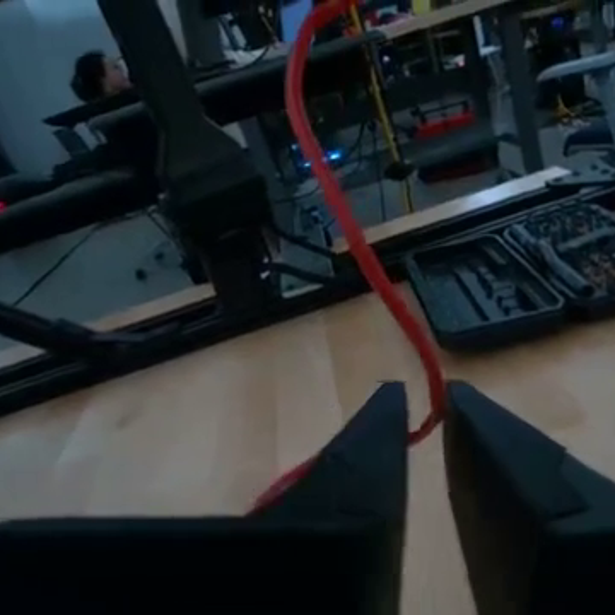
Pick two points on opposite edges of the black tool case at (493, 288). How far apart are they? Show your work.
Real size ≈ 9.0 cm
Opposite edges: (424, 308), (539, 275)
Apparent size = √((539 − 424)² + (308 − 275)²) = 120 px
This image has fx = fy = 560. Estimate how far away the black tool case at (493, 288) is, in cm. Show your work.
Distance from the camera = focal length × real size ÷ apparent size = 560 × 9.0 ÷ 120 = 42.0 cm
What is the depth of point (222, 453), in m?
0.354
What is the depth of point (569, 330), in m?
0.367
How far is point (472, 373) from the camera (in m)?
0.355
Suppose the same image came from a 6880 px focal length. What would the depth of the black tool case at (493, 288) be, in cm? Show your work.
Distance from the camera = focal length × real size ÷ apparent size = 6880 × 9.0 ÷ 120 = 516.0 cm
